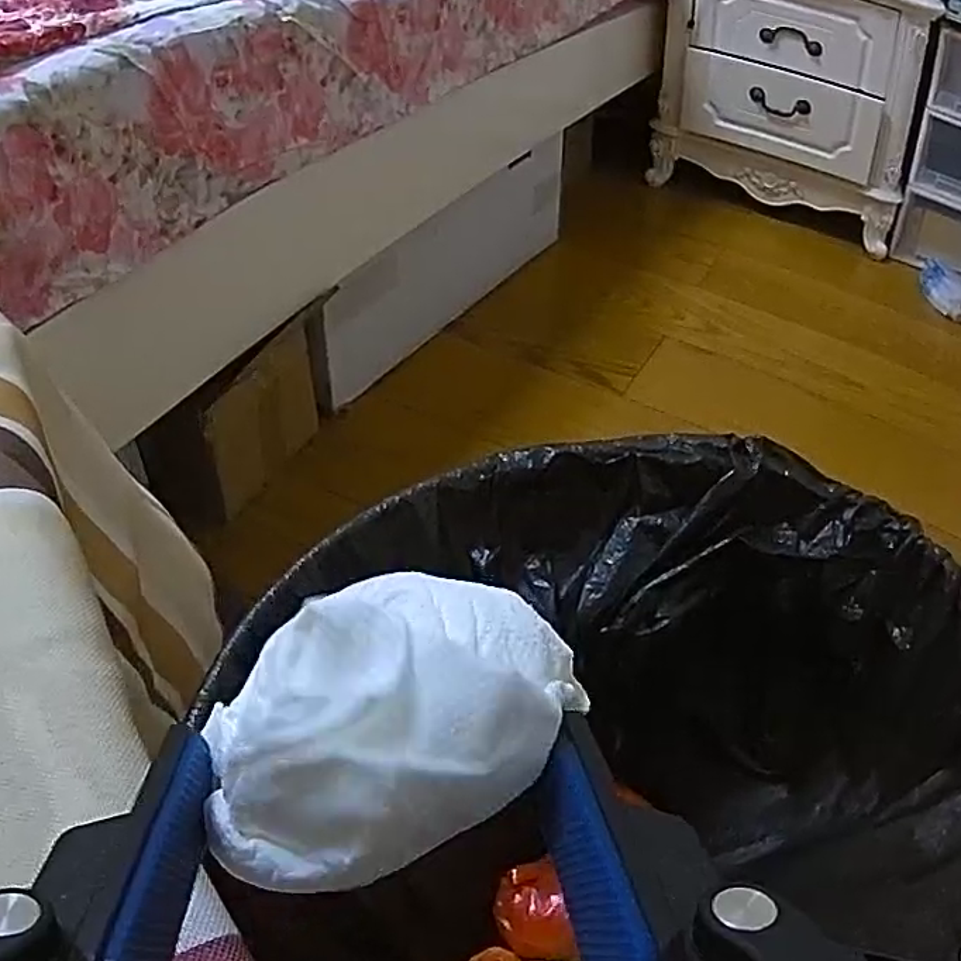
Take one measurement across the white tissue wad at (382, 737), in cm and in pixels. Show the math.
Actual span ≈ 3.4 cm
Edge pixels: (305, 603), (443, 842)
Apparent span = √((443 - 305)² + (842 - 603)²) = 276 px
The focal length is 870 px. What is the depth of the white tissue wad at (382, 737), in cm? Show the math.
Distance from the camera = focal length · actual span / apparent span = 870 · 3.4 / 276 = 10.7 cm
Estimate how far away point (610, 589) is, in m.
0.280
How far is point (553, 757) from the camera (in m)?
0.104
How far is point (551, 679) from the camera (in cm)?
10.8
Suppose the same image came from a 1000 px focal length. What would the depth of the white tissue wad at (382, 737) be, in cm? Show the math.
Distance from the camera = focal length · actual span / apparent span = 1000 · 3.4 / 276 = 12.3 cm
